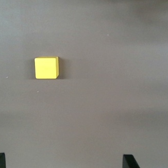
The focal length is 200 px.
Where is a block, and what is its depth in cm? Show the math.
Location: (46, 67)
Edge pixels: (46, 56), (46, 79)
Apparent size = 79 - 56 = 23 px
Real size ≈ 5.2 cm
Distance from the camera = focal length * real size / apparent size = 200 * 5.2 / 23 = 45.2 cm
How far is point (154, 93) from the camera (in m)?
0.528
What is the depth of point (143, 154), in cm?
56.8
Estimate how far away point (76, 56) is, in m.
0.513
